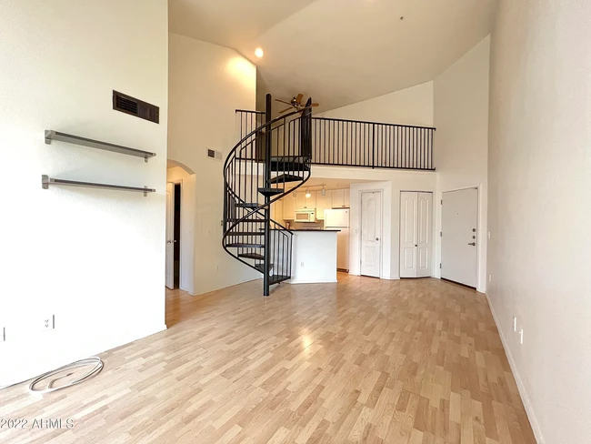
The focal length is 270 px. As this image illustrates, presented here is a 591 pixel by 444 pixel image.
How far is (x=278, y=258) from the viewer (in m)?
5.58

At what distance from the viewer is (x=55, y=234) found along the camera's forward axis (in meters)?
2.31

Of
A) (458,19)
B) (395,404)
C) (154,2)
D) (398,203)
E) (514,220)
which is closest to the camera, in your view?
(395,404)

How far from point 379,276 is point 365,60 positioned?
489 cm

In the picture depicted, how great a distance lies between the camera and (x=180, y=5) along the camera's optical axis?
3.96 m

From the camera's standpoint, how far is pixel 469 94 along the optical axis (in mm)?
5375

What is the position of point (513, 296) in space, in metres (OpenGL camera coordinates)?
(2.05, -0.70, -2.51)

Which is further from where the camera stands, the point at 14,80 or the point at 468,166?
the point at 468,166

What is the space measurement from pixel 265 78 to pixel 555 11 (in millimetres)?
6318

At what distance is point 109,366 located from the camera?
2.39 meters

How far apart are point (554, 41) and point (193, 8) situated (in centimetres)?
453

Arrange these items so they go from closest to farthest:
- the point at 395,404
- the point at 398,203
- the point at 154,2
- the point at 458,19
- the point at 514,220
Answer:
the point at 395,404, the point at 514,220, the point at 154,2, the point at 458,19, the point at 398,203

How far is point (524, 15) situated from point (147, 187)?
13.1 ft

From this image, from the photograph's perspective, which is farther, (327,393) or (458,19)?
(458,19)

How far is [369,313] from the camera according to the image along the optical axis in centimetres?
383

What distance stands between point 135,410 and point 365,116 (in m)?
7.99

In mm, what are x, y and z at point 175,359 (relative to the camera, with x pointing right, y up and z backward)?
(-1124, -1295, -2504)

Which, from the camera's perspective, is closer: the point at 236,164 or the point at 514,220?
the point at 514,220

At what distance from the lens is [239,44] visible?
5.27 meters

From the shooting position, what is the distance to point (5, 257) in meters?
2.04

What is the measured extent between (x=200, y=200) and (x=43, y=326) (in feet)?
9.61

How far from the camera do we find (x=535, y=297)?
1.83 metres

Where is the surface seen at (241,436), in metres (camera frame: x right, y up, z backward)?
(-0.33, -1.30, -1.61)
